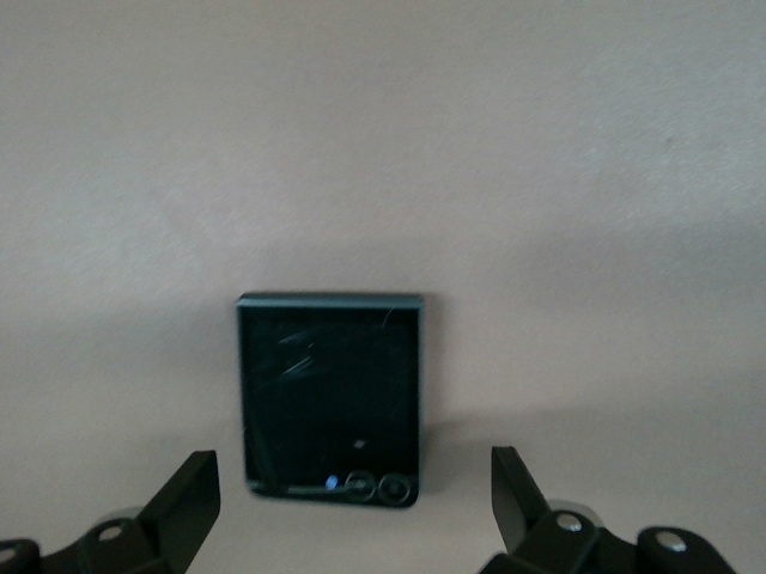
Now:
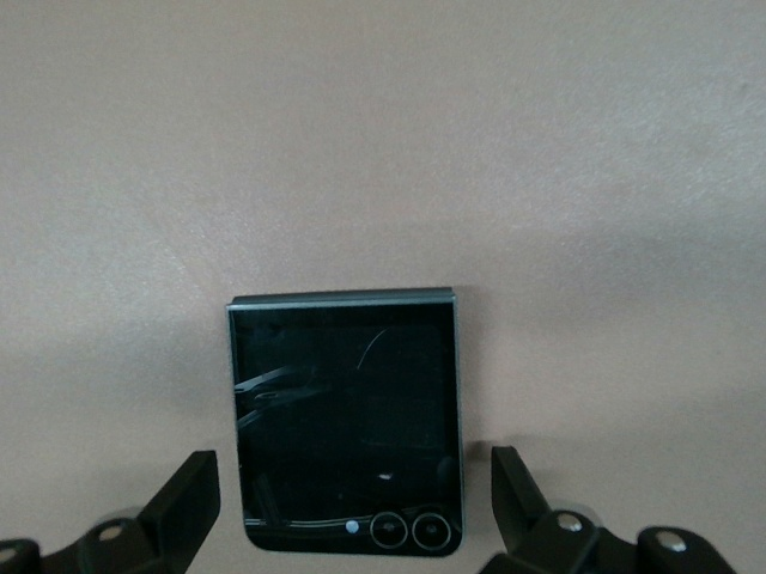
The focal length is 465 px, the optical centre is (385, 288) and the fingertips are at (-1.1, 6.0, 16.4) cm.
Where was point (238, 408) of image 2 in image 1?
[243, 385]
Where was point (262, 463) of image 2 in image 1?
[261, 430]
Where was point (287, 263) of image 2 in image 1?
[288, 265]
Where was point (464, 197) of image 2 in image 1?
[435, 220]
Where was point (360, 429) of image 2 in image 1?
[341, 406]
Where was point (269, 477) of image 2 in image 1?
[267, 442]
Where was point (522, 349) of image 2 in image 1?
[477, 346]
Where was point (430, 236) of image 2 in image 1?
[406, 250]
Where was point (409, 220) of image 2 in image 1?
[389, 236]
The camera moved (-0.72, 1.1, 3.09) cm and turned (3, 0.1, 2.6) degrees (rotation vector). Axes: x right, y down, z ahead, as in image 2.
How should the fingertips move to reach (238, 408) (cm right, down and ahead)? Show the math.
Match in image 1: (243, 385)
Lens distortion: small
With the camera's turn undone = (243, 385) rotated by (-3, -0.1, -2.6) degrees = (245, 417)
Parallax in y = 417 - 408 = 9 px, too small to triangulate
Depth by eye ≈ 14.4 cm
Right of the camera = (x - centre x) × depth / focal length = (238 - 385) × 14.4 / 465 = -4.6 cm
Down from the camera = (y - centre y) × depth / focal length = (408 - 288) × 14.4 / 465 = 3.7 cm
From the fingertips = (right, down, depth) - fingertips = (-4.6, 3.7, 14.4) - (-1.1, 6.0, 16.4) = (-3.5, -2.3, -2.0) cm
Is that point where the fingertips would close? no
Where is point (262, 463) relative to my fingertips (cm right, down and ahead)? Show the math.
Match in image 1: (261, 430)
Lens distortion: small
With the camera's turn undone = (261, 430) rotated by (-3, -0.1, -2.6) degrees = (265, 463)
Parallax in x = 265 - 262 = 3 px, too small to triangulate
Depth by eye ≈ 14.5 cm
Right of the camera = (x - centre x) × depth / focal length = (262 - 385) × 14.5 / 465 = -3.8 cm
Down from the camera = (y - centre y) × depth / focal length = (463 - 288) × 14.5 / 465 = 5.5 cm
From the fingertips = (right, down, depth) - fingertips = (-3.8, 5.5, 14.5) - (-1.1, 6.0, 16.4) = (-2.7, -0.5, -1.9) cm
Is that point where the fingertips would close? maybe
